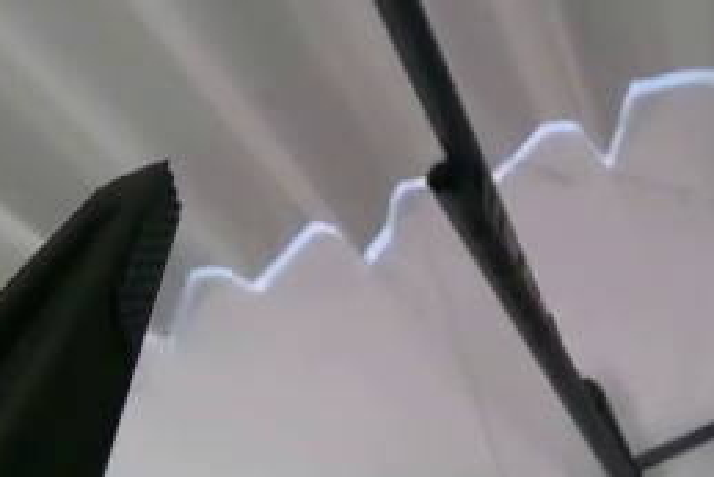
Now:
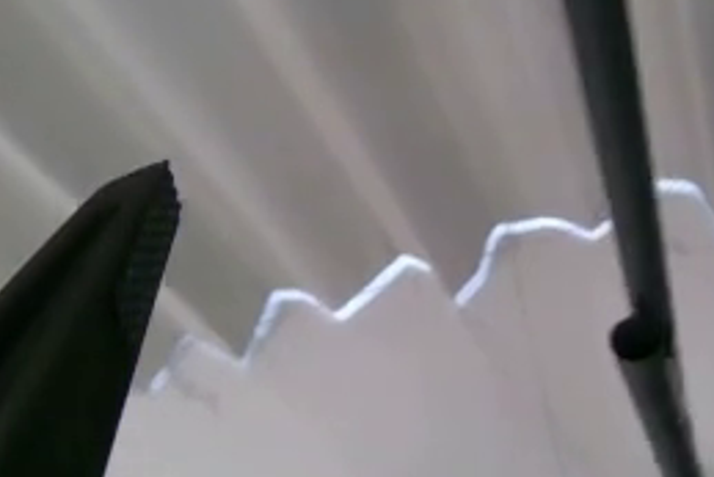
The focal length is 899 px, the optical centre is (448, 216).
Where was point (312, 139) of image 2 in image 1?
[208, 113]
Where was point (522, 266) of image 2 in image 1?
[426, 219]
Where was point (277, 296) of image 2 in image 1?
[195, 274]
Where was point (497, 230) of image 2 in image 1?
[400, 188]
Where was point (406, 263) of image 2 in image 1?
[316, 228]
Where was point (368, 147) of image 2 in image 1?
[261, 115]
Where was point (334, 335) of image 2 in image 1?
[253, 305]
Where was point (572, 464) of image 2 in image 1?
[486, 390]
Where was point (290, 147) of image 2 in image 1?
[188, 123]
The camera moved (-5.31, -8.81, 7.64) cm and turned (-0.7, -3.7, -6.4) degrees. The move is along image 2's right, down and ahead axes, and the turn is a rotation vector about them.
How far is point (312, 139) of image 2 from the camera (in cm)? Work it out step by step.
Match in image 1: (208, 113)
Lens distortion: small
With the camera's turn undone = (208, 113) rotated by (0.7, 3.7, 6.4) degrees = (282, 81)
Shift in y = 81 - 139 = -58 px
Pixels from centre = 81 - 216 = -135 px
Depth = (focal length × move down - pixels from centre × move ahead) / shift = (899 × (-8.81) - (-135) × 7.64) / (-58) = (-7920.19 - (-1031.4)) / (-58) = -6888.79 / (-58) = 118.8 cm
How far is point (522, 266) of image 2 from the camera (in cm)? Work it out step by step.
Match in image 1: (426, 219)
Lens distortion: small
With the camera's turn undone = (426, 219) rotated by (0.7, 3.7, 6.4) degrees = (484, 209)
Shift in y = 209 - 266 = -57 px
Pixels from centre = 209 - 216 = -7 px
Depth = (focal length × move down - pixels from centre × move ahead) / shift = (899 × (-8.81) - (-7) × 7.64) / (-57) = (-7920.19 - (-53.48)) / (-57) = -7866.71 / (-57) = 138.0 cm
